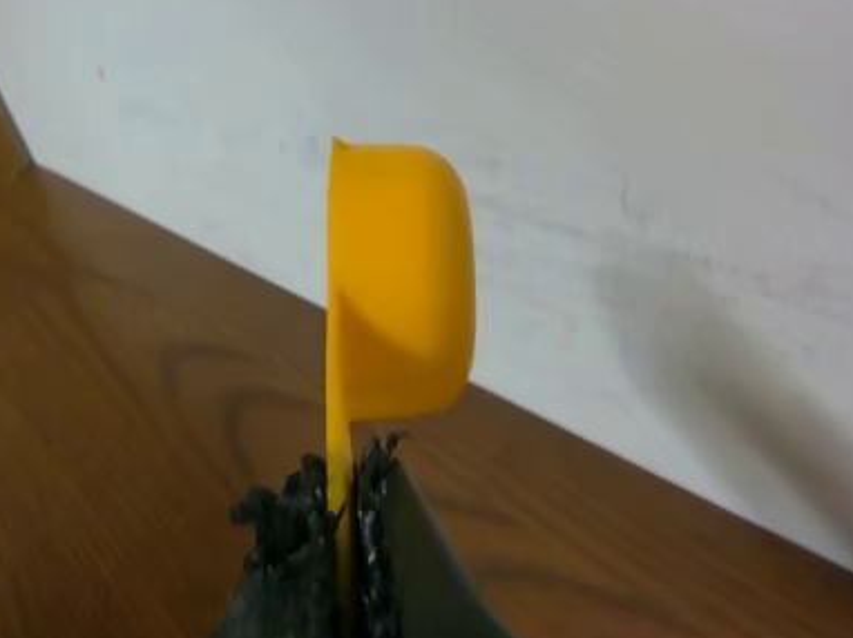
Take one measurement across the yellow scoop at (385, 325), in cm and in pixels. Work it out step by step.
Actual size ≈ 2.1 cm
Edges: (329, 325), (474, 327)
Size in the image = √((474 − 329)² + (327 − 325)²) = 145 px
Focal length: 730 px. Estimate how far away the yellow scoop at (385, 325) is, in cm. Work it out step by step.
Distance from the camera = focal length × actual size ÷ size in the image = 730 × 2.1 ÷ 145 = 10.6 cm
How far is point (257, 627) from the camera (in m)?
0.061
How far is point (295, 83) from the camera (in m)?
0.420
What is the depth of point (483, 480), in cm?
39.7
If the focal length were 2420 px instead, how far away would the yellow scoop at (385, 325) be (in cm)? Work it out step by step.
Distance from the camera = focal length × actual size ÷ size in the image = 2420 × 2.1 ÷ 145 = 35.0 cm
